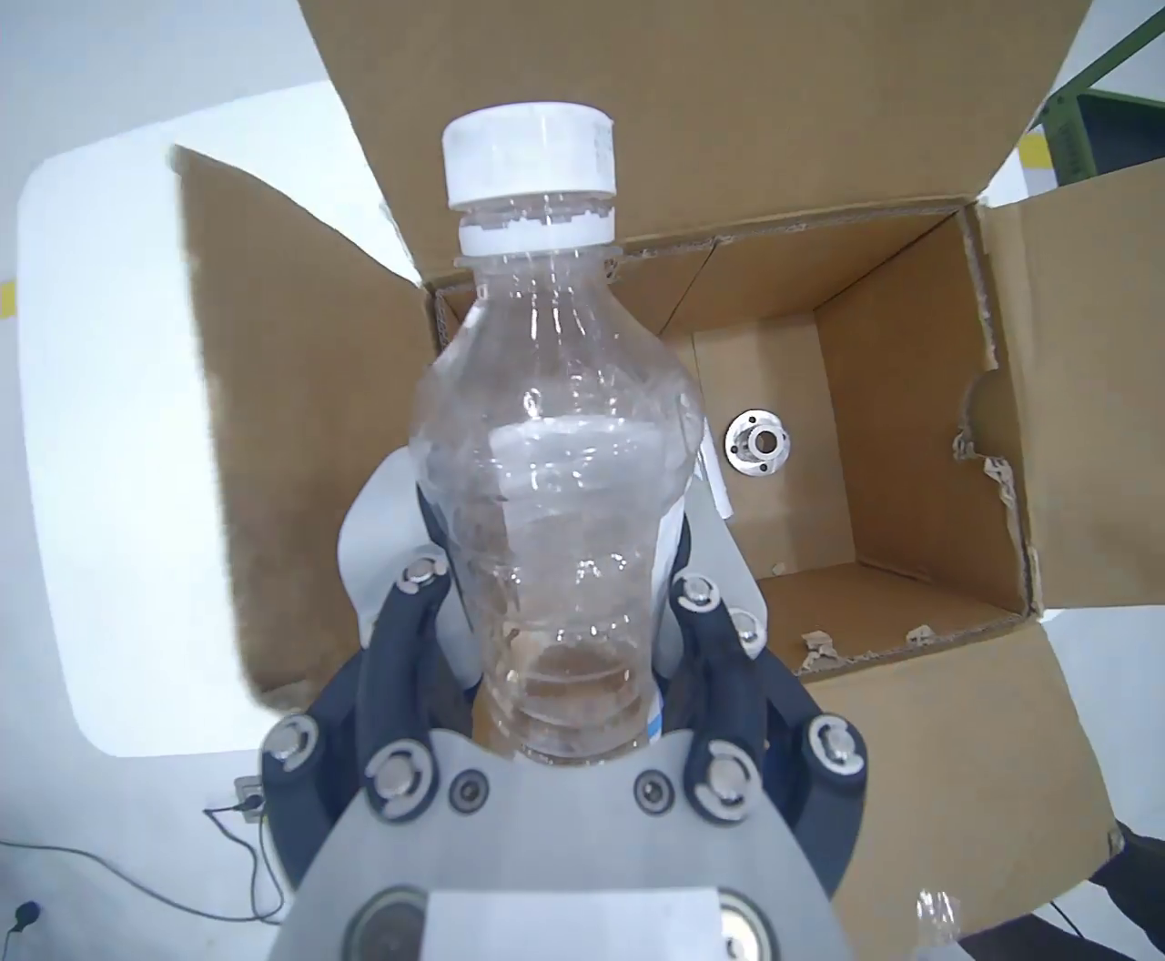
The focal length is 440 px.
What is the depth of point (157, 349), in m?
0.371
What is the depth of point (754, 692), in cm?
7.2
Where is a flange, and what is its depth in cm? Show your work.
Location: (757, 443)
Edge pixels: (756, 409), (756, 476)
Span in the image = 476 - 409 = 67 px
Real span: about 5.7 cm
Depth = focal length * real span / span in the image = 440 * 5.7 / 67 = 37.4 cm
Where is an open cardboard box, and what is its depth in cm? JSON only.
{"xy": [911, 454], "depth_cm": 29.8}
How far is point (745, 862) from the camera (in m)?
0.056
